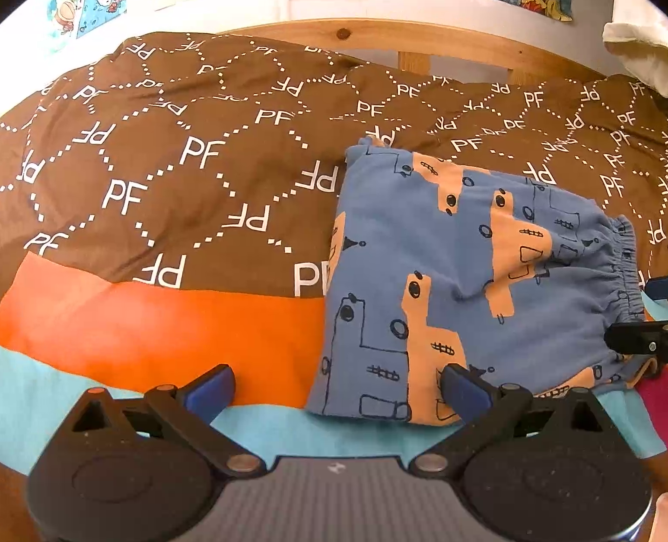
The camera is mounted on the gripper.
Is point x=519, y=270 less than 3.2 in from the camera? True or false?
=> false
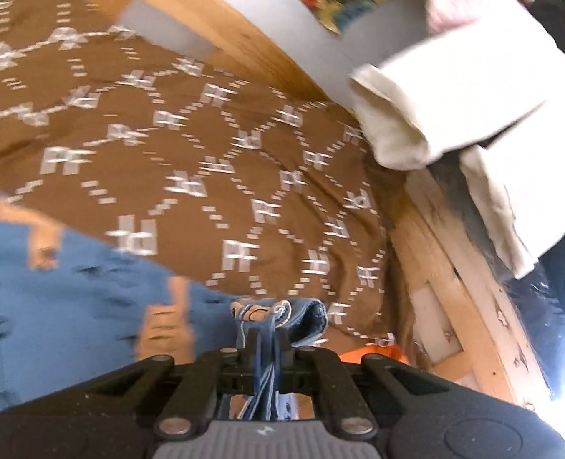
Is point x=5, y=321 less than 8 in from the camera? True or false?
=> true
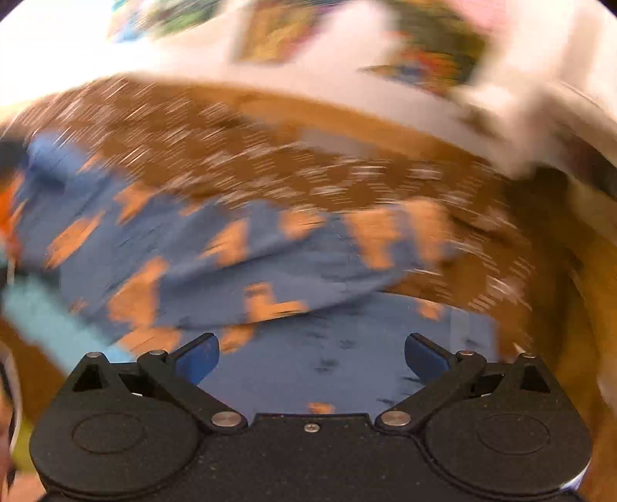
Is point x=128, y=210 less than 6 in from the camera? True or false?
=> false
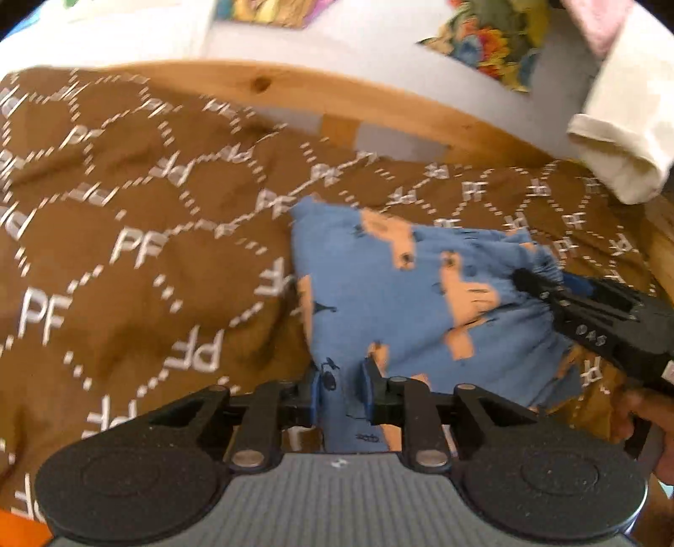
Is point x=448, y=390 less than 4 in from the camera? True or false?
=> false
